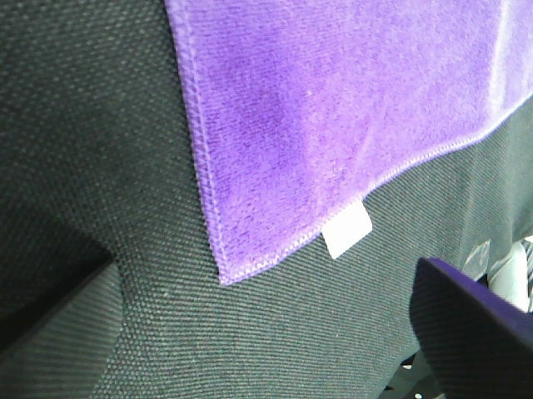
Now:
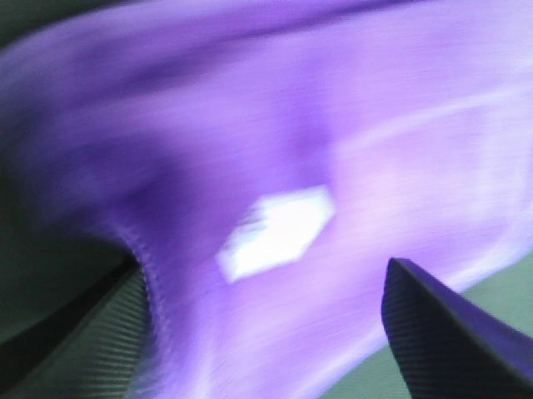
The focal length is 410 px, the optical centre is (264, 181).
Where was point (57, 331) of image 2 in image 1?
on the gripper
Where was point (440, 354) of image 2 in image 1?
on the gripper
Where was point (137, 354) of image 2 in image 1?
on the gripper
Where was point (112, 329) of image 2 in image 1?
on the gripper
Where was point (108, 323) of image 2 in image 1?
on the gripper
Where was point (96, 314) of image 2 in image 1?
on the gripper
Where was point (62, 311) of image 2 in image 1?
on the gripper
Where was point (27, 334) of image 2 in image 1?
on the gripper
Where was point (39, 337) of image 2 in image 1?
on the gripper
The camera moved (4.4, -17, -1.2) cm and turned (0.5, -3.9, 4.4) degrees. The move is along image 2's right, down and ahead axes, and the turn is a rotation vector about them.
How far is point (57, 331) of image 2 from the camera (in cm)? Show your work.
Match in image 1: it moves with the camera, so can't triangulate
Depth ~ 7.9 cm
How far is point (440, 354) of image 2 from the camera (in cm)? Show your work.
Match in image 1: it moves with the camera, so can't triangulate
Depth ~ 8.8 cm
